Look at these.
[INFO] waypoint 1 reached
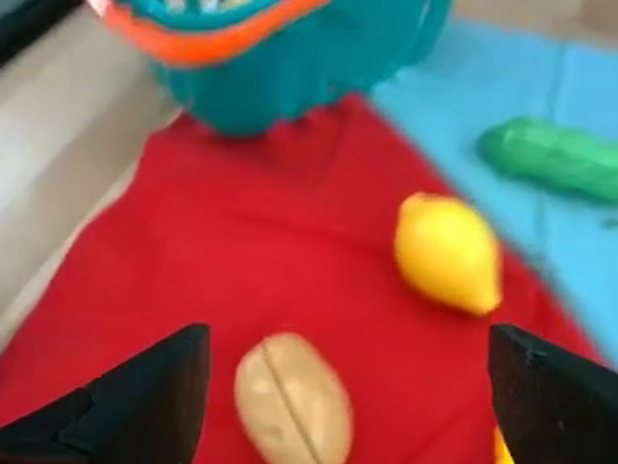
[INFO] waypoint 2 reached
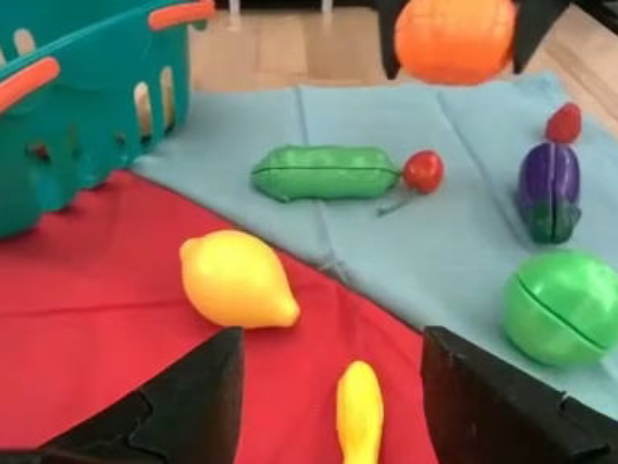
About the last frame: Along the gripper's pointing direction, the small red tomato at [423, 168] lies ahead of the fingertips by 22 centimetres.
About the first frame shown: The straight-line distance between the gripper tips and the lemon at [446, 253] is 14 centimetres.
